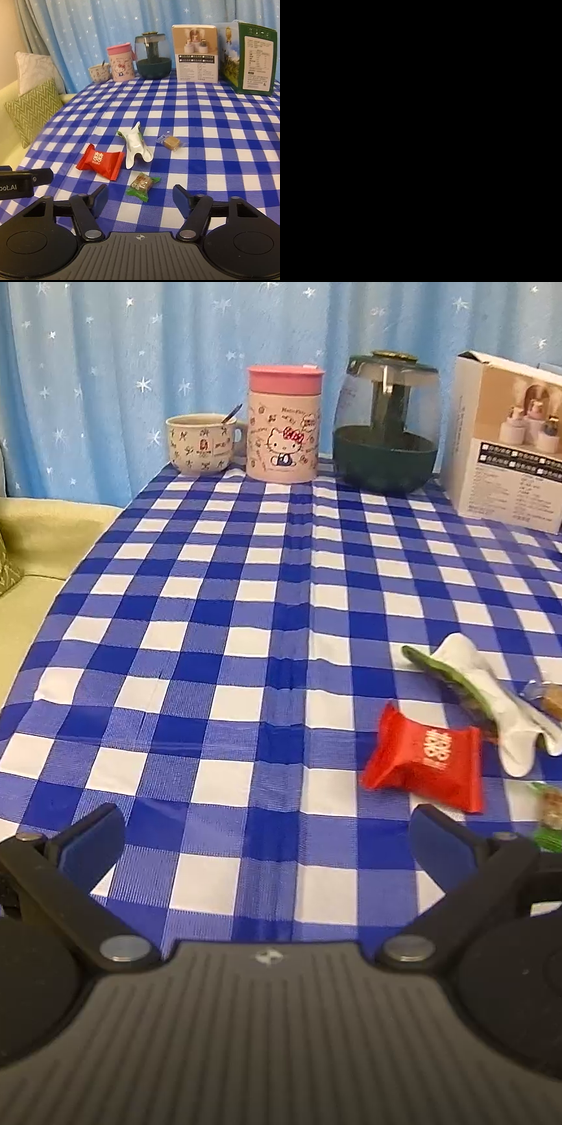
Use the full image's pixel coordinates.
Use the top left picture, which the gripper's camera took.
Judging by depth only, is the green-wrapped candy located at (142, 185) nearer to the viewer than pixel (39, 165)? Return a boolean.
true
need distance pixel (259, 166) to pixel (39, 165)
Use m.
about 0.406 m
Pixel (62, 137) and pixel (112, 167): which is further from the camera?
pixel (62, 137)
quick q: pixel (172, 206) under 0.4 m from the cam? Return a boolean.
true
Measure how much further back pixel (91, 130) is relative to pixel (259, 166). Use m.
about 0.142 m
Pixel (60, 39) is how far from pixel (91, 130) in m?
about 1.037 m
What's the 3D distance pixel (172, 206) to the green-wrapped candy located at (142, 185) in m?
about 0.047 m
